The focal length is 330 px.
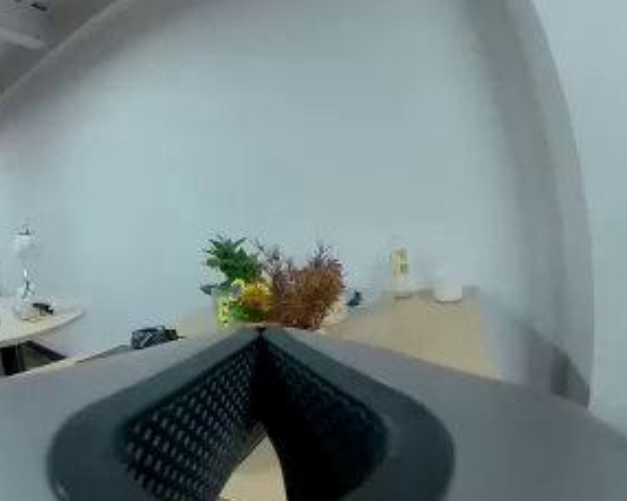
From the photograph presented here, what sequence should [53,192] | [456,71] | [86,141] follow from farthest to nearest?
[53,192] > [86,141] > [456,71]

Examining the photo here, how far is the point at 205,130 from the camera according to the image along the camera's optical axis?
4.813 ft

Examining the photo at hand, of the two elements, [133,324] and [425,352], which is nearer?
[425,352]

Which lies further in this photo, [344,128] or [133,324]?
[133,324]

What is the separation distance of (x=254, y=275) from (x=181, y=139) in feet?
2.944

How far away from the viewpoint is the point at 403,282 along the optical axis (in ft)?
3.880

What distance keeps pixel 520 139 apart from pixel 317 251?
0.865m

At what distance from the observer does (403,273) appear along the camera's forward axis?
1178 millimetres

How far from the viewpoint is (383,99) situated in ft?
3.857

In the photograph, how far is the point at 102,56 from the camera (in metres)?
1.666

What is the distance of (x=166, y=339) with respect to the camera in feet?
2.936

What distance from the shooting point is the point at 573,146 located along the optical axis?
0.826 m

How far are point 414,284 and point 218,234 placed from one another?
2.889 ft

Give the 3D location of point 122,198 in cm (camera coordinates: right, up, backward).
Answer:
(-111.6, 26.5, -173.6)

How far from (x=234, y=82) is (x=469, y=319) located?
1.333 metres

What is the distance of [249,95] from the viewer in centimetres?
135.7

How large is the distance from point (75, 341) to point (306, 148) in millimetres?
2221

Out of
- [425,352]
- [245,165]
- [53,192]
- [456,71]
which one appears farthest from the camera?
[53,192]

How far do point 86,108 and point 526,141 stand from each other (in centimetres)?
246.1

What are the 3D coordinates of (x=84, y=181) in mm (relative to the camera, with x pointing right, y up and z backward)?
(-1509, 400, -1858)

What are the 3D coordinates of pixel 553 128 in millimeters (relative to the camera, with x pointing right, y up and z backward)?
(789, 349, -924)

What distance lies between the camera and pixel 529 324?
1139 millimetres

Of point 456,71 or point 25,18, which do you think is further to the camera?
point 25,18
